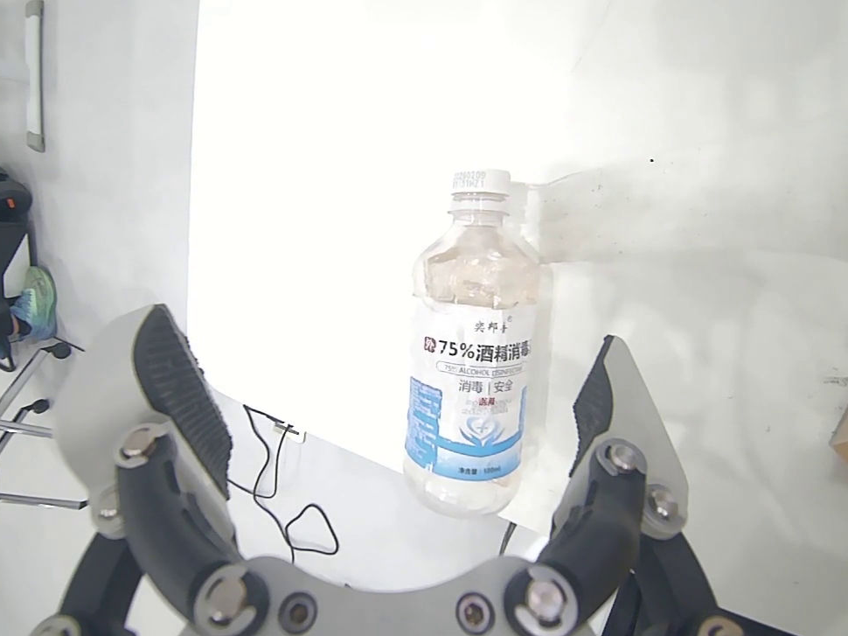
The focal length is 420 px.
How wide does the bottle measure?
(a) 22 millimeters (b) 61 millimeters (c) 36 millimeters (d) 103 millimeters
b
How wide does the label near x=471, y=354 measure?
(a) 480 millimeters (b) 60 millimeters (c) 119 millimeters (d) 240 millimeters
b
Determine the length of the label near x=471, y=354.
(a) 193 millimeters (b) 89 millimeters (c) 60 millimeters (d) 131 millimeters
b
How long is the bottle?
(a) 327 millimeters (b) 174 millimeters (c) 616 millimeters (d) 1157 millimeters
b
